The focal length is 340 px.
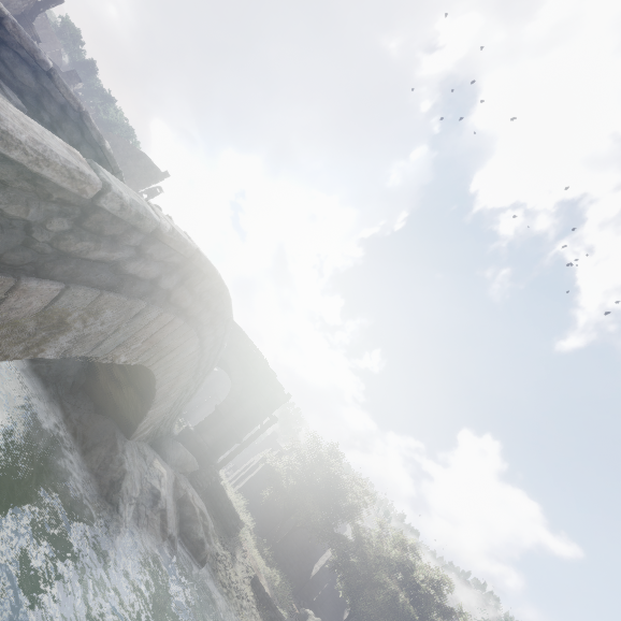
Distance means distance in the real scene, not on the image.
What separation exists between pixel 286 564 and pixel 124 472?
30.1 m

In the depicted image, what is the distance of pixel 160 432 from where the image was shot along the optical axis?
11.3 metres

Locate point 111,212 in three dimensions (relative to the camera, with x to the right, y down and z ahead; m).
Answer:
(-1.42, -0.70, 2.40)

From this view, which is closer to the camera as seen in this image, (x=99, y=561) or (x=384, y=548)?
(x=99, y=561)

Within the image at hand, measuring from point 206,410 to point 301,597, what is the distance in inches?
1771

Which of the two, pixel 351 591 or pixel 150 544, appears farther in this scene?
pixel 351 591

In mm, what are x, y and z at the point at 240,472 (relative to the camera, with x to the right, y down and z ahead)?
(-8695, 19636, 41981)

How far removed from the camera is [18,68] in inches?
174

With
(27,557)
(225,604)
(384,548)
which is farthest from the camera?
(384,548)

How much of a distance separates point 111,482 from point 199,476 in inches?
333

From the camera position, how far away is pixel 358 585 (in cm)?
2043

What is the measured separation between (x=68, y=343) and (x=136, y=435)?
6.64 m

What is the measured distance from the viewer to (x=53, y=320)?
112 inches

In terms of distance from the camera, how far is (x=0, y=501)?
661cm

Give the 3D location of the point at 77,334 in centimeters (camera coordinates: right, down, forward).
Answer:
(-225, 23, 327)

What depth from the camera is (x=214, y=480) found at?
1577 cm

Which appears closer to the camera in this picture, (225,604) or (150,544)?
(150,544)

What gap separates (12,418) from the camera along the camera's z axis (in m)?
7.20

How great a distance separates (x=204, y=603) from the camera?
1188cm

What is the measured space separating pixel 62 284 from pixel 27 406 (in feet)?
22.7

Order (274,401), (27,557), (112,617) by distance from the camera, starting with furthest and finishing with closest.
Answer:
(274,401) > (112,617) > (27,557)

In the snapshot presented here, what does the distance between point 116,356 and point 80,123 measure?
13.4 ft

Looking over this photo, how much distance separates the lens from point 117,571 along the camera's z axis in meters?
8.15
